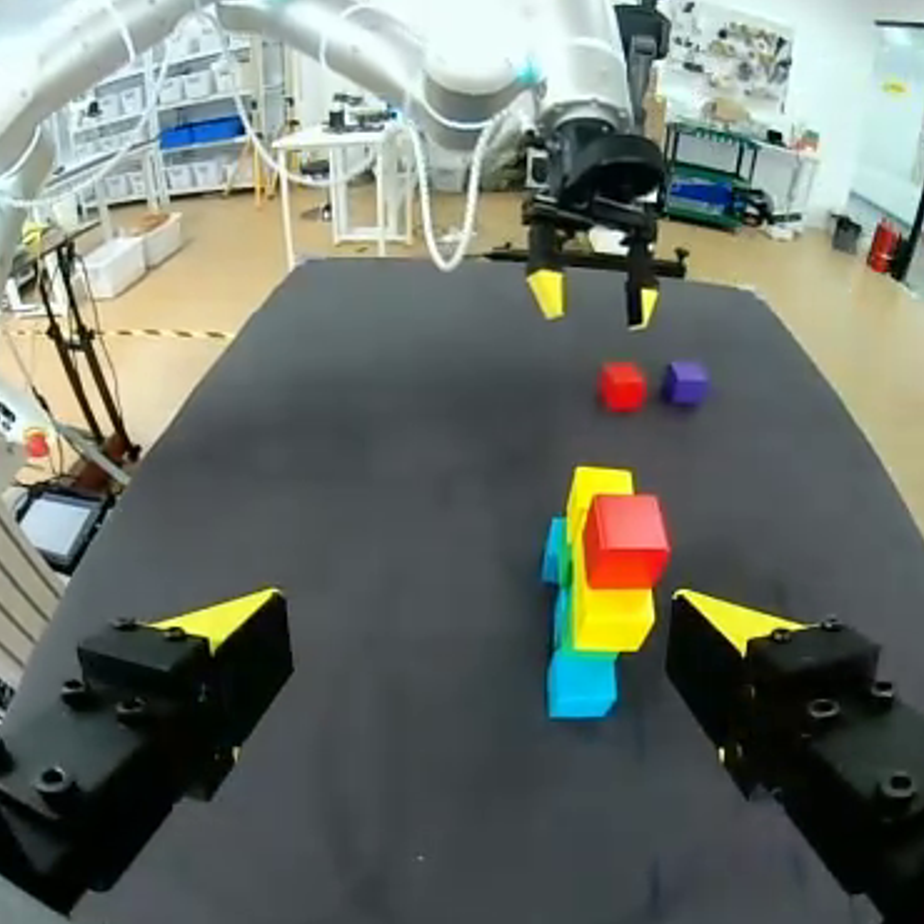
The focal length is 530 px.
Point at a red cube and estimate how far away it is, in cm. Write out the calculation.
Pixel: (623, 533)
Edges: (625, 495), (625, 588)
Size in the image = 588 − 495 = 93 px
Real size ≈ 3.9 cm
Depth = focal length × real size / size in the image = 530 × 3.9 / 93 = 22.2 cm
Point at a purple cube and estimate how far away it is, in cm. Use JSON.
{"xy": [685, 375], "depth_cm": 47.2}
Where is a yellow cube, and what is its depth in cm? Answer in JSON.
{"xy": [613, 620], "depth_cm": 20.8}
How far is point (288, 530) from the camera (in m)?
0.338
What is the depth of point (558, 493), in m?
0.385
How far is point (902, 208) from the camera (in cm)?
328.5
